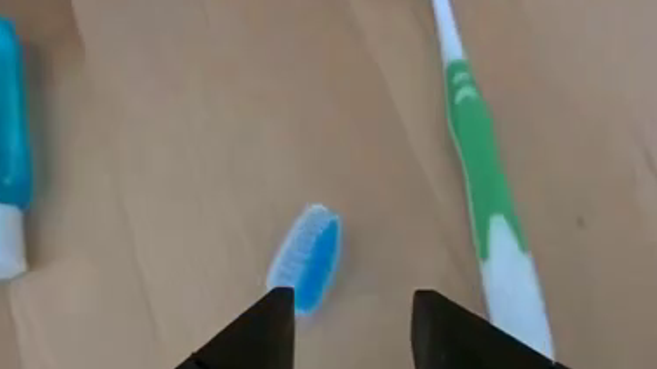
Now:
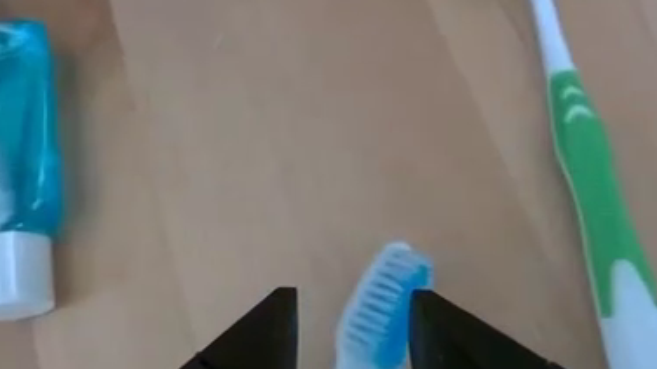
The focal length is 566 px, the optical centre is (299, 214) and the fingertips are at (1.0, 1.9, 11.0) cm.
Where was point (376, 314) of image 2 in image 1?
[295, 263]
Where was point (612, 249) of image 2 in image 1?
[490, 206]
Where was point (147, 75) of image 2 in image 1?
[107, 70]
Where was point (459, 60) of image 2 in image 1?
[371, 51]
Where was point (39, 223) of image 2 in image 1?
[11, 196]
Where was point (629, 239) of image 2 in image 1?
[504, 197]
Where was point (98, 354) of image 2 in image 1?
[67, 310]
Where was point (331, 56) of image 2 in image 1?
[265, 50]
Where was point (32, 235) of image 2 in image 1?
[5, 207]
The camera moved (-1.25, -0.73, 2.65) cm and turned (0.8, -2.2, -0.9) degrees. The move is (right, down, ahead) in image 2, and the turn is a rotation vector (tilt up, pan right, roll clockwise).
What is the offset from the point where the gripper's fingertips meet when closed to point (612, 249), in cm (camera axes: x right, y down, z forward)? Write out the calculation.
Same point in image 1: (490, 206)
Lens distortion: small
Corrected for the turn = (490, 206) rotated by (-0.8, 2.2, 0.9) degrees = (515, 217)
Shift in x = 515 - 612 = -97 px
Pixels from centre = 515 - 299 = 216 px
Depth = (focal length × move right - pixels from centre × move ahead) / shift = (566 × (-1.25) - 216 × 2.65) / (-97) = (-707.5 - 572.4) / (-97) = -1279.9 / (-97) = 13.2 cm
Right of the camera = (x - centre x) × depth / focal length = (612 - 299) × 13.2 / 566 = 7.3 cm
Down from the camera = (y - centre y) × depth / focal length = (249 - 214) × 13.2 / 566 = 0.8 cm
From the fingertips = (right, down, depth) - fingertips = (7.3, 0.8, 13.2) - (1.0, 1.9, 11.0) = (6.3, -1.1, 2.2) cm
Is that point where the fingertips would close? no
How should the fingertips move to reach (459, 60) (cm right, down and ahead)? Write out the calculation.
Same point in image 1: (371, 51)
Lens distortion: small
Corrected for the turn = (371, 51) rotated by (-0.8, 2.2, 0.9) degrees = (395, 60)
Shift in x = 395 - 459 = -64 px
Pixels from centre = 395 - 299 = 96 px
Depth = (focal length × move right - pixels from centre × move ahead) / shift = (566 × (-1.25) - 96 × 2.65) / (-64) = (-707.5 - 254.4) / (-64) = -961.9 / (-64) = 15.0 cm
Right of the camera = (x - centre x) × depth / focal length = (459 - 299) × 15.0 / 566 = 4.2 cm
Down from the camera = (y - centre y) × depth / focal length = (60 - 214) × 15.0 / 566 = -4.1 cm
From the fingertips = (right, down, depth) - fingertips = (4.2, -4.1, 15.0) - (1.0, 1.9, 11.0) = (3.2, -6.0, 4.0) cm
Is that point where the fingertips would close? no
